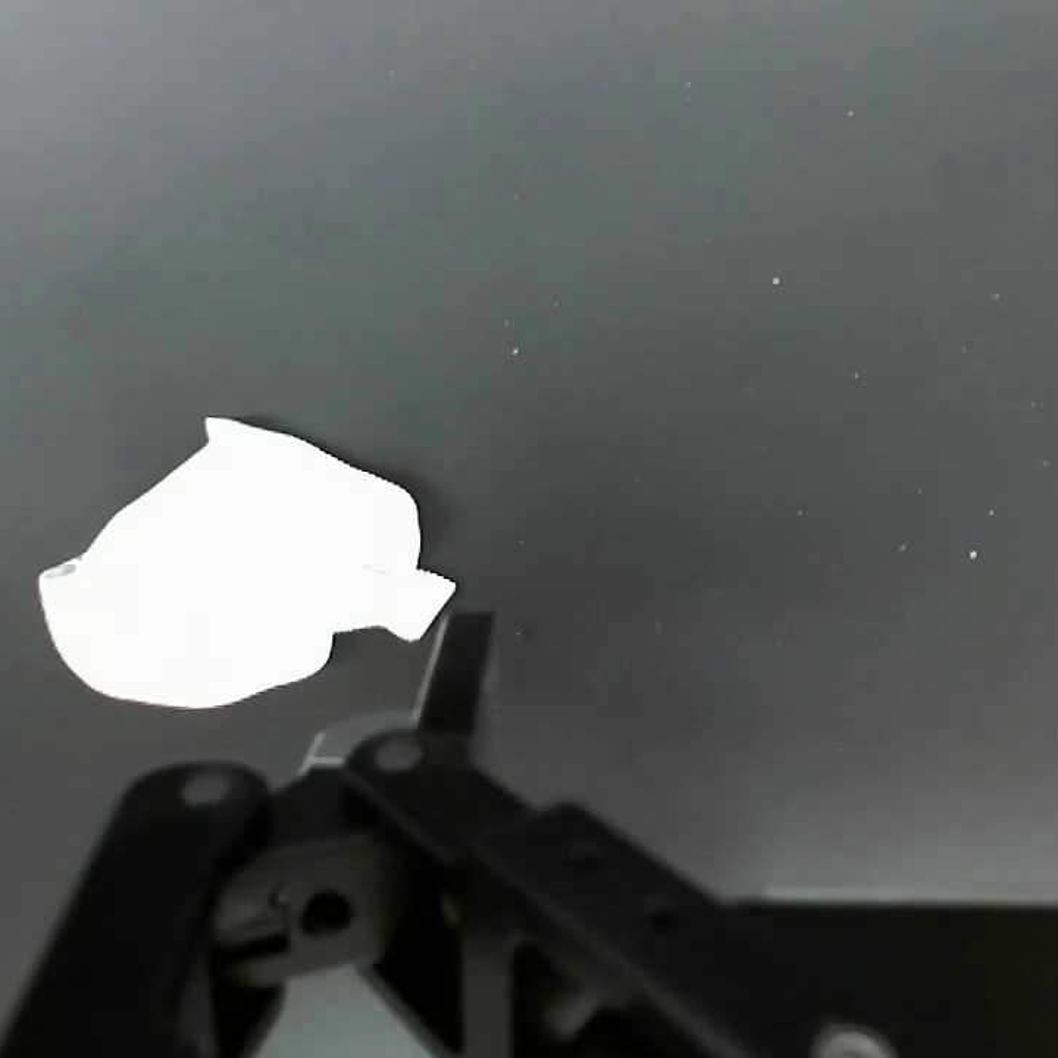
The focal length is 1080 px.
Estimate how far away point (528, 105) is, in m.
0.449
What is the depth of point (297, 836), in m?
0.111
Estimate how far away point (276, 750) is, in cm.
58.1
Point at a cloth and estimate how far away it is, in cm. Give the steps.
Location: (232, 567)
Opposite edges: (45, 622), (409, 495)
Span in pixels = sqrt((409 - 45)^2 + (622 - 495)^2) = 386 px
Actual span ≈ 16.5 cm
Depth = focal length * actual span / span in pixels = 1080 * 16.5 / 386 = 46.2 cm
